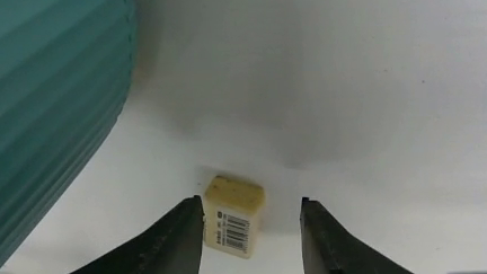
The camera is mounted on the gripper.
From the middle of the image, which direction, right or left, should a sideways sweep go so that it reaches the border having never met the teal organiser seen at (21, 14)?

Right

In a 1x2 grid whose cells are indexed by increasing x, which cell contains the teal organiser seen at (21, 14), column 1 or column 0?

Column 0

